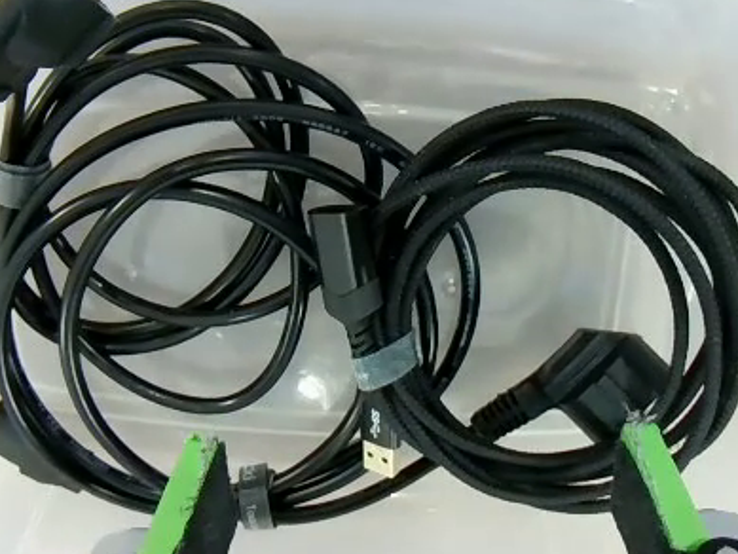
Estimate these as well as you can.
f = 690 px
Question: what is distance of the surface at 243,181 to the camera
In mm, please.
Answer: 228 mm, roughly.

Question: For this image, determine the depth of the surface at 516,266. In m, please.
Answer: It's roughly 0.240 m from the lens.

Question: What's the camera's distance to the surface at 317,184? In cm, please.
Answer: Approximately 22.0 cm.

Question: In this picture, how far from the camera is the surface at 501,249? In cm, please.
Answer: The surface at 501,249 sits about 23.8 cm away.

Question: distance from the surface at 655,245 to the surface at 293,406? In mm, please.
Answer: roughly 140 mm

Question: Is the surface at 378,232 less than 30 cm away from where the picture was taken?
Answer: Yes.

